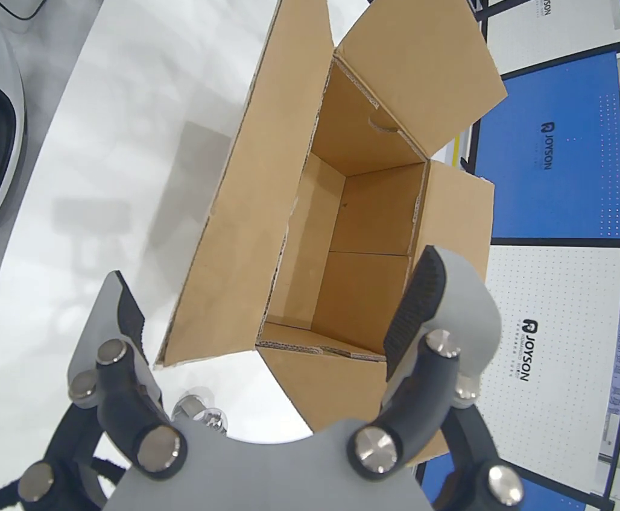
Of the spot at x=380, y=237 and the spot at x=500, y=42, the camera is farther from the spot at x=500, y=42.
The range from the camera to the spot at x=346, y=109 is 363 millimetres.
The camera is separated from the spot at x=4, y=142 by 449 millimetres.
